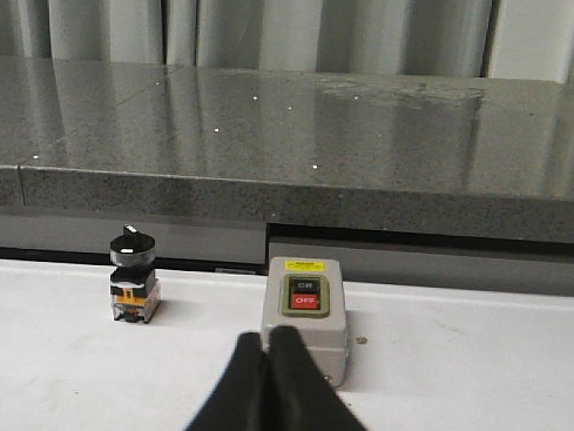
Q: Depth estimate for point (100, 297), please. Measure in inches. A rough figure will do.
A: 19 inches.
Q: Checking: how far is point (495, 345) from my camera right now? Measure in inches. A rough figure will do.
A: 18 inches.
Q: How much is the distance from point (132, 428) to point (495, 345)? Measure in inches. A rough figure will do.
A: 11 inches.
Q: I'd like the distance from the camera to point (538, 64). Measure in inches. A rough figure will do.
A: 41 inches.
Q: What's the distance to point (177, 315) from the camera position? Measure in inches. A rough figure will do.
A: 19 inches.
